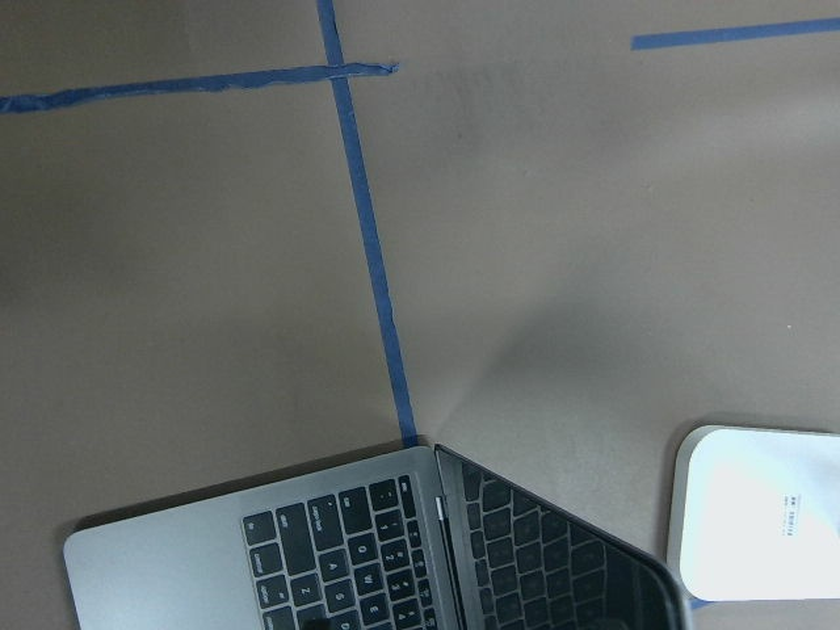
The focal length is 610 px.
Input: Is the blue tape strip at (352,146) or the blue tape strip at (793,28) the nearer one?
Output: blue tape strip at (352,146)
